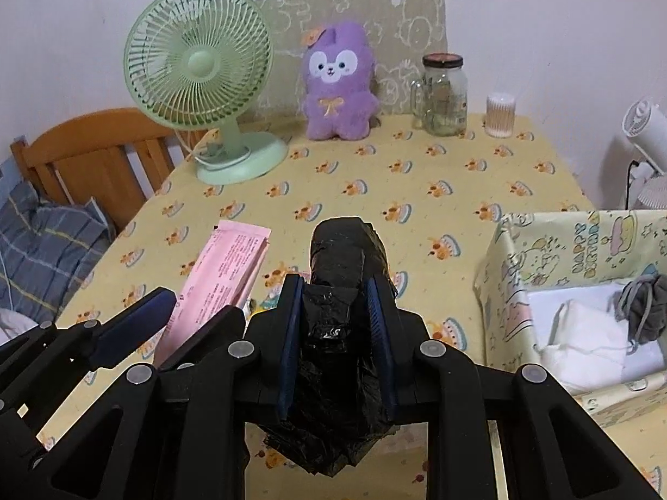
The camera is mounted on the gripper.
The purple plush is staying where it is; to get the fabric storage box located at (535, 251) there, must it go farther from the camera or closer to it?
farther
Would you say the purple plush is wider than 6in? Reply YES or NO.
NO
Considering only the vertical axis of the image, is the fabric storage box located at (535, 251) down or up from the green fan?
down
